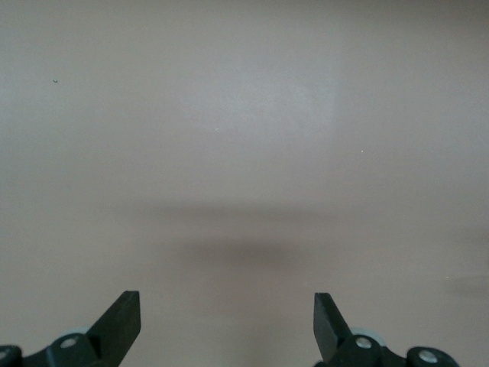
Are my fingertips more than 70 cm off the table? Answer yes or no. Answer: no
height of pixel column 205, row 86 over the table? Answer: 0.0 cm
